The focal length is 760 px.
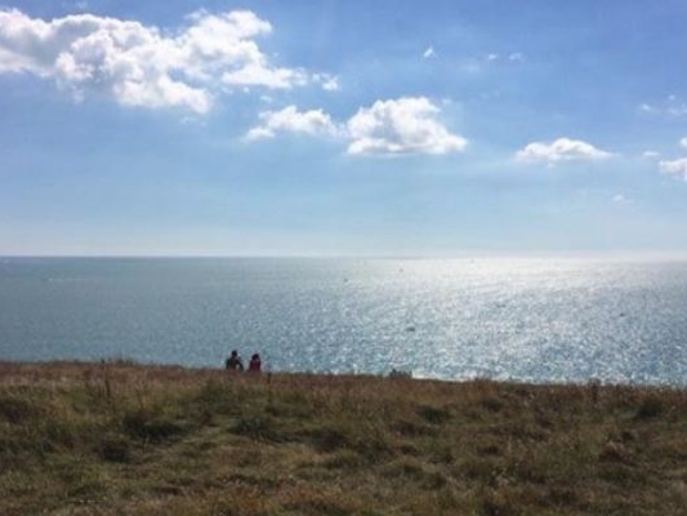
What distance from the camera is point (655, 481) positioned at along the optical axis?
10.2 metres

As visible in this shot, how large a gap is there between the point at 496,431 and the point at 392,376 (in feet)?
50.6

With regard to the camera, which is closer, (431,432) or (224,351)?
(431,432)

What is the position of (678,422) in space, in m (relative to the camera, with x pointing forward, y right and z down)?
(13.91, 6.13, 3.01)

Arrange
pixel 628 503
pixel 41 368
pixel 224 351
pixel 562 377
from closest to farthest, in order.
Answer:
1. pixel 628 503
2. pixel 41 368
3. pixel 562 377
4. pixel 224 351

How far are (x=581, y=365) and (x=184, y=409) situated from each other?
63.9 m

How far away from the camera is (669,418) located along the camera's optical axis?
47.0 ft

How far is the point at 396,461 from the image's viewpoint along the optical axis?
35.7 ft

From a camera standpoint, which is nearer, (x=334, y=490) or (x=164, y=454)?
(x=334, y=490)

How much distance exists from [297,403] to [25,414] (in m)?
4.74

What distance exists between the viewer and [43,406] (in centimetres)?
1277

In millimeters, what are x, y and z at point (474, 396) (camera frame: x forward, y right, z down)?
(15834, 2744, 2895)

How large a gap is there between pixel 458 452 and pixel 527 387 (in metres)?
7.36

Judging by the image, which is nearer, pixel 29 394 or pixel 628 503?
pixel 628 503

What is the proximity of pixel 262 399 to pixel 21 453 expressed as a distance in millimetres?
4628

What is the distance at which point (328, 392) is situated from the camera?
1554 cm

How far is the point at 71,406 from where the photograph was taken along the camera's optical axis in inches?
517

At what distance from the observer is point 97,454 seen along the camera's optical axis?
11.3m

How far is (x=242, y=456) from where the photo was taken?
36.6 feet

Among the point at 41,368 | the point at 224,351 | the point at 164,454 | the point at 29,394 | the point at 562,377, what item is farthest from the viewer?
the point at 224,351

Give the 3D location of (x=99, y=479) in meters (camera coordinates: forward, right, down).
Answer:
(9.80, -3.16, 2.87)

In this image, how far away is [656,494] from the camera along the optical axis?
31.5ft

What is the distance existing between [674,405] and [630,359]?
62857 millimetres
